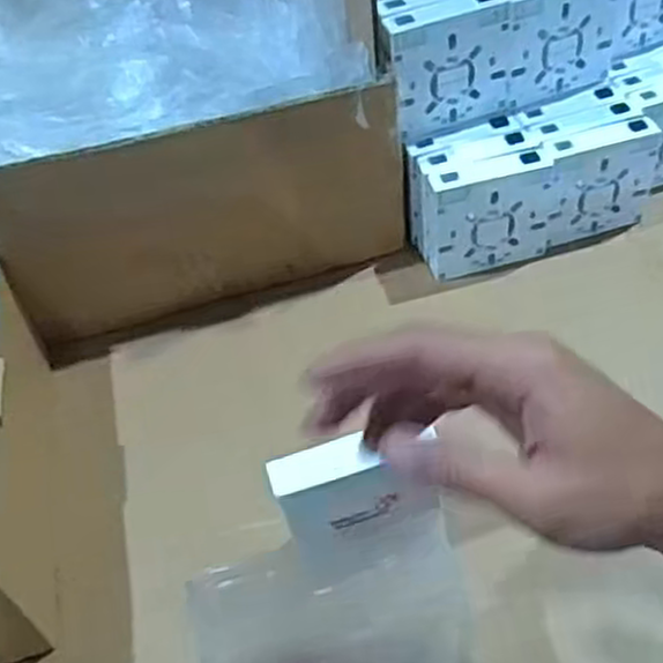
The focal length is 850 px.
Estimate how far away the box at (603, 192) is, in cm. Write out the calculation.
Edge pixels: (650, 119), (548, 252)
Real span ≈ 12.2 cm
Apparent span = √((650 − 548)² + (252 − 119)²) = 168 px
Depth = focal length × real span ÷ apparent span = 850 × 12.2 ÷ 168 = 61.7 cm
